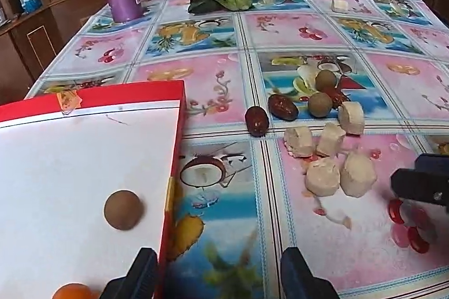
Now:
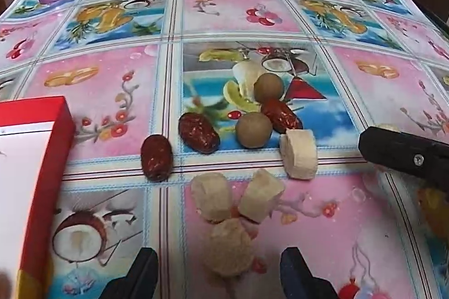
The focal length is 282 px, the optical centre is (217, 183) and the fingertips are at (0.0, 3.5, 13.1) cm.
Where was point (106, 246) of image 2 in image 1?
[225, 175]
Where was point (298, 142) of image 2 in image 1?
[351, 108]
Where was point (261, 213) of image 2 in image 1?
[332, 153]
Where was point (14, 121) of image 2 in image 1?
[138, 99]
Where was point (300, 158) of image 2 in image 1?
[353, 117]
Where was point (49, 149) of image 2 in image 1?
[180, 111]
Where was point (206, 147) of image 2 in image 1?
[290, 114]
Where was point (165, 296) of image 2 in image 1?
[273, 204]
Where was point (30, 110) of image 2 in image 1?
[154, 90]
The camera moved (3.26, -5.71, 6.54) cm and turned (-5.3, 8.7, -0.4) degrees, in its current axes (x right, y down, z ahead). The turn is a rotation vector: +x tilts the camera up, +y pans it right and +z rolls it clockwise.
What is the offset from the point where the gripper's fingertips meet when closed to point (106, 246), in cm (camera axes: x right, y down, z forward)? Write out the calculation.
Same point in image 1: (225, 175)
Lens distortion: large, but it mostly cancels out here
With the camera's turn undone = (225, 175) rotated by (5.3, -8.7, 0.4) degrees = (182, 148)
Shift in y = 148 - 246 = -98 px
Pixels from centre = 148 - 183 = -35 px
Depth = (focal length * move down - pixels from centre * move ahead) / shift = (282 * (-5.71) - (-35) * 6.54) / (-98) = (-1610.22 - (-228.9)) / (-98) = -1381.32 / (-98) = 14.1 cm
Right of the camera: about -6.0 cm
Down from the camera: about 3.4 cm
From the fingertips = (right, down, depth) - fingertips = (-6.0, 3.4, 14.1) - (0.0, 3.5, 13.1) = (-6.0, -0.1, 1.0) cm
Between the fingers? no
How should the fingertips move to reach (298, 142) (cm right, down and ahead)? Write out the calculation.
Same point in image 1: (351, 108)
Lens distortion: too large to triangulate
Depth by eye: about 14.2 cm
Right of the camera: about 4.2 cm
Down from the camera: about -2.2 cm
From the fingertips = (right, down, depth) - fingertips = (4.2, -2.2, 14.2) - (0.0, 3.5, 13.1) = (4.2, -5.7, 1.1) cm
Between the fingers? no
